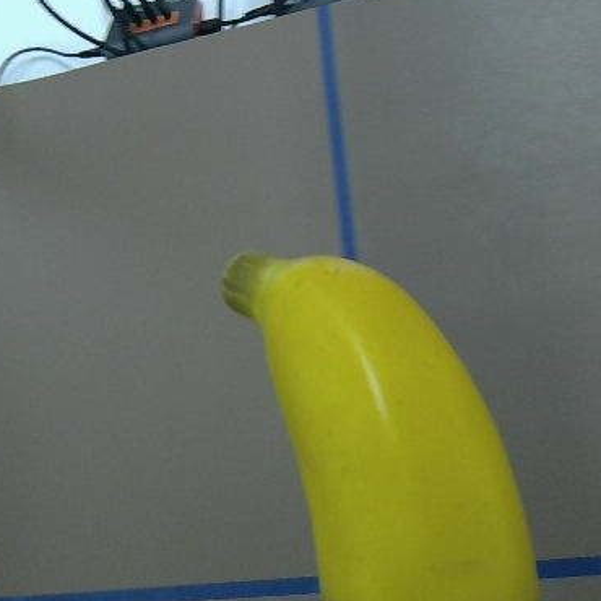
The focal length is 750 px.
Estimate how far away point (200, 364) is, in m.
0.520
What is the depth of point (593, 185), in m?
0.475
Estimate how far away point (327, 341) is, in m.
0.151
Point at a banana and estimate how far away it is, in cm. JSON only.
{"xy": [408, 481], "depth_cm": 13.4}
